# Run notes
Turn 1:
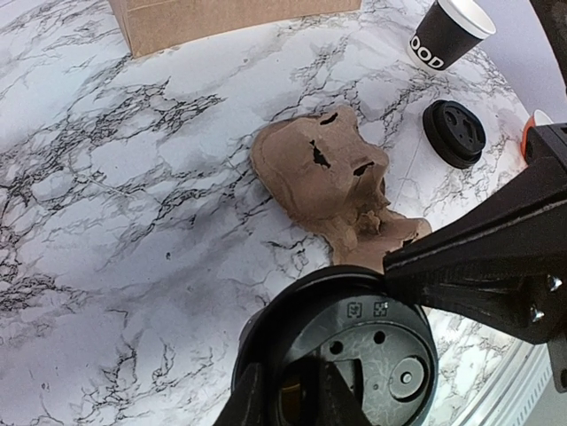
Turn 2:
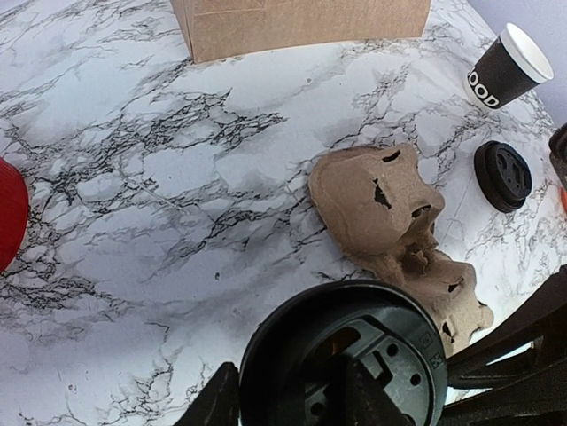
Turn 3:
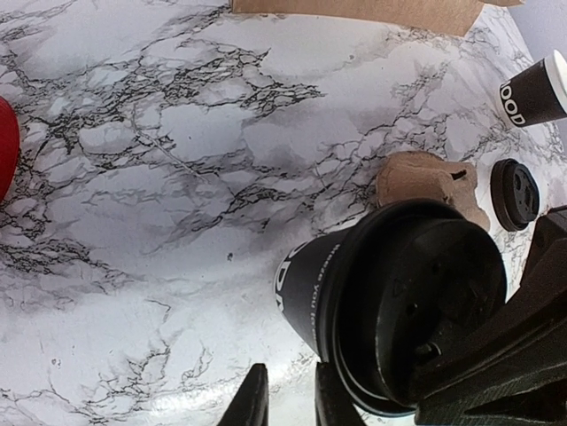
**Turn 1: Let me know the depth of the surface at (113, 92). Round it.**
In camera coordinates, the surface at (113, 92) has a depth of 0.22 m.

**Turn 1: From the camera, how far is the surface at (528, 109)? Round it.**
As far as I can tell, the surface at (528, 109) is 0.47 m from the camera.

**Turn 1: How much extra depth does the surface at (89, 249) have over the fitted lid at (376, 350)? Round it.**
The extra depth of the surface at (89, 249) over the fitted lid at (376, 350) is 0.09 m.

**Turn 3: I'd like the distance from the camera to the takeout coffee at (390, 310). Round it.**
The depth of the takeout coffee at (390, 310) is 0.08 m.

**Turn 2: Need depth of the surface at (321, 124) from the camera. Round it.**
The camera sees the surface at (321, 124) at a depth of 0.26 m.

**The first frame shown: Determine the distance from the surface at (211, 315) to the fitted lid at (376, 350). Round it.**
A straight line from the surface at (211, 315) to the fitted lid at (376, 350) would be 0.13 m long.

